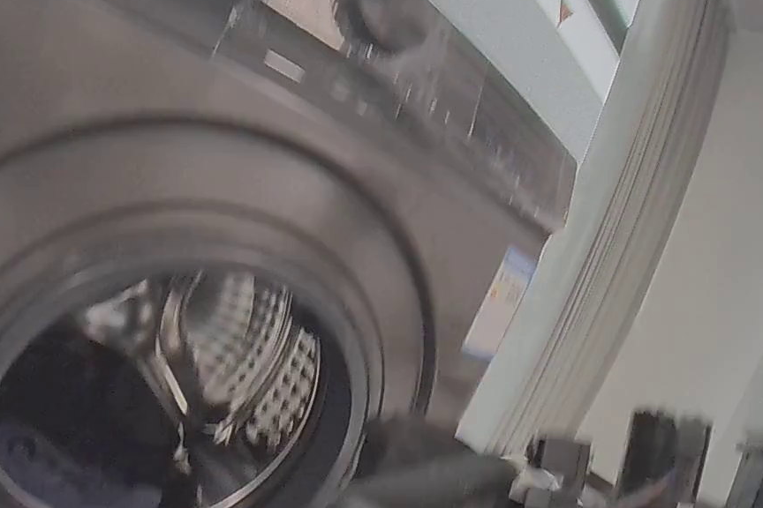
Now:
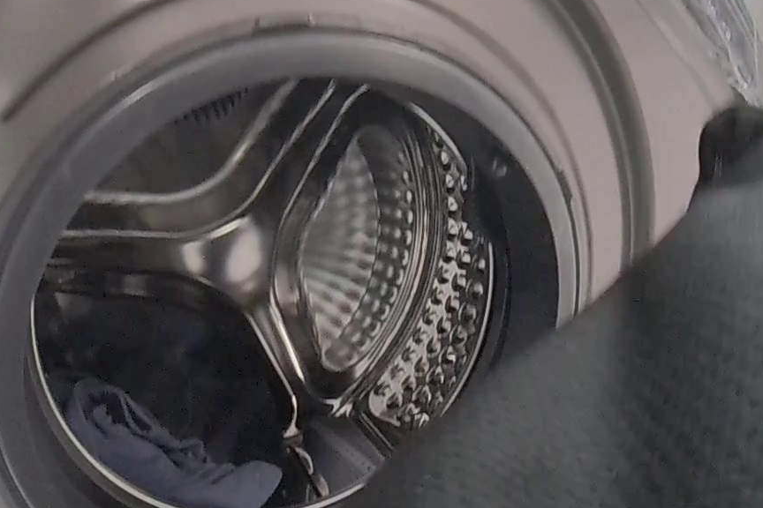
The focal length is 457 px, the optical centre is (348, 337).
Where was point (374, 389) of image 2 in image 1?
[249, 420]
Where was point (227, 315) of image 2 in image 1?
[120, 363]
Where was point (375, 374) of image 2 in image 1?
[250, 408]
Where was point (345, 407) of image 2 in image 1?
[226, 432]
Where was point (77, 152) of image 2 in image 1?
[12, 330]
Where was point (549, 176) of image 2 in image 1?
[344, 324]
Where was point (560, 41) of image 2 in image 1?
[351, 217]
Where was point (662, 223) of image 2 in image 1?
[451, 327]
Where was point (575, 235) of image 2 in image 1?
[365, 345]
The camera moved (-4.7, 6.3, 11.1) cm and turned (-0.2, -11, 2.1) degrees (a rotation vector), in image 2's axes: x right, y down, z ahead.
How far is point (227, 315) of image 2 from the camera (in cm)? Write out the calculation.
Same point in image 1: (120, 363)
Lens distortion: too large to triangulate
Depth ≈ 47.4 cm
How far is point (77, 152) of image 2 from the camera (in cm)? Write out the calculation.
Same point in image 1: (12, 330)
Lens distortion: too large to triangulate
Depth ≈ 13.0 cm
